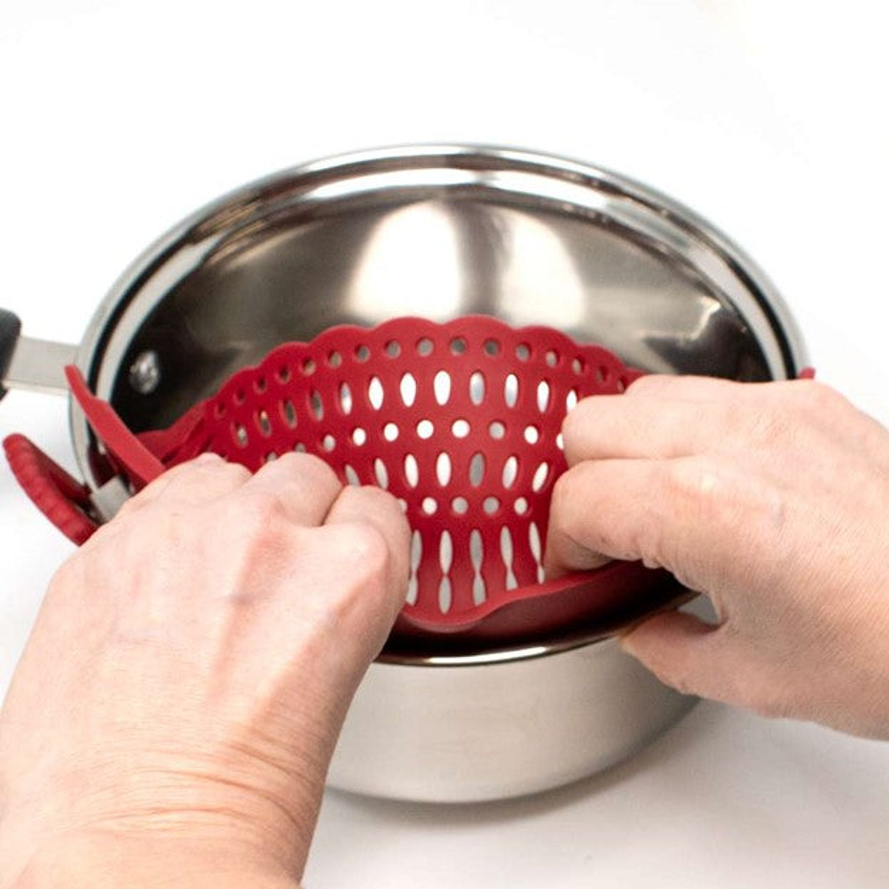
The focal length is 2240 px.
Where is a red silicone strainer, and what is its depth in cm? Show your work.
Pixel: (425, 453)
Endpoints: (70, 376), (673, 581)
Apparent size = sqrt((673 - 70)^2 + (581 - 376)^2) = 637 px
Actual size ≈ 17.5 cm
Depth = focal length * actual size / apparent size = 2240 * 17.5 / 637 = 61.5 cm
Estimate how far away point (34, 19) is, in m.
0.87
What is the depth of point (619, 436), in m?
0.54
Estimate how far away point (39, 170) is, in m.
0.80
